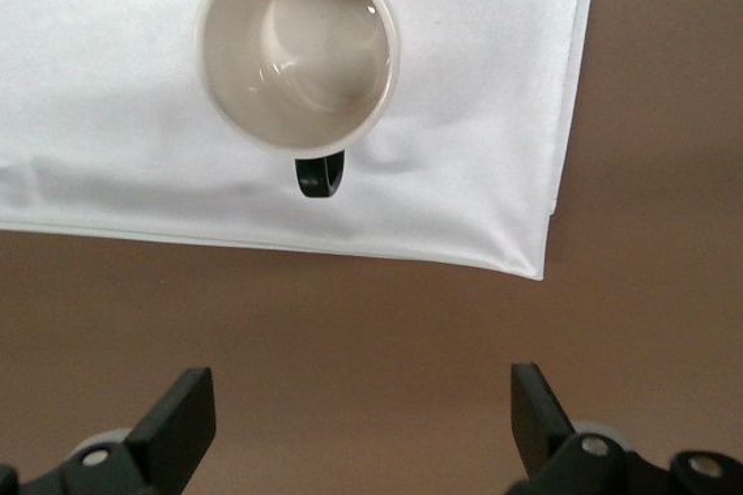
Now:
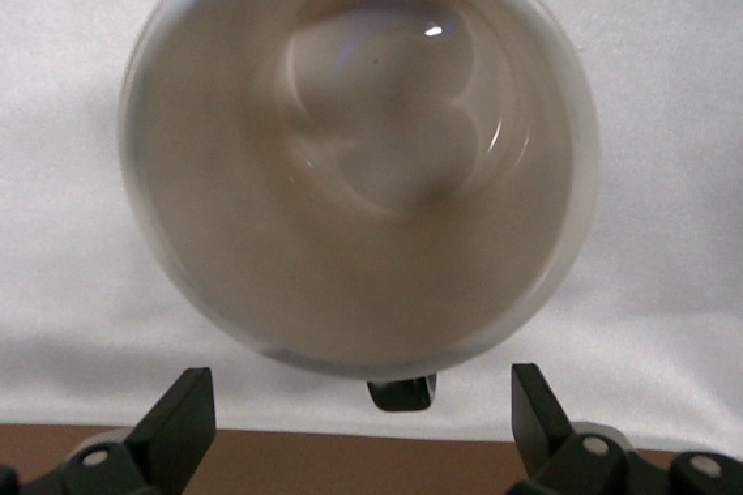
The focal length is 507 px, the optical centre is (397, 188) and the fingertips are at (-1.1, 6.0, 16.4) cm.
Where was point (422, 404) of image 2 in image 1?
[325, 191]
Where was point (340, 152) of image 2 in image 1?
[297, 67]
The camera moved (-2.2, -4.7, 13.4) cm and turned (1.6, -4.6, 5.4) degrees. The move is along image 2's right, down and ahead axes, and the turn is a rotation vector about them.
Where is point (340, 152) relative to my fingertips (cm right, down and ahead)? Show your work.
Match in image 1: (297, 67)
Lens distortion: small
Corrected for the turn = (297, 67) rotated by (-1.6, 4.6, -5.4) degrees = (329, 91)
Shift in y = 91 − 152 = -61 px
Pixels from centre = 91 − 188 = -97 px
Depth = (focal length × move down − pixels from centre × move ahead) / shift = (507 × (-4.7) − (-97) × 13.4) / (-61) = (-2382.9 − (-1299.8)) / (-61) = -1083.1 / (-61) = 17.8 cm
Right of the camera = (x − centre x) × depth / focal length = (340 − 397) × 17.8 / 507 = -2.0 cm
Down from the camera = (y − centre y) × depth / focal length = (152 − 188) × 17.8 / 507 = -1.3 cm
Offset = (right, down, depth) − fingertips = (-2.0, -1.3, 17.8) − (-1.1, 6.0, 16.4) = (-0.9, -7.3, 1.4) cm
Between the fingers? no
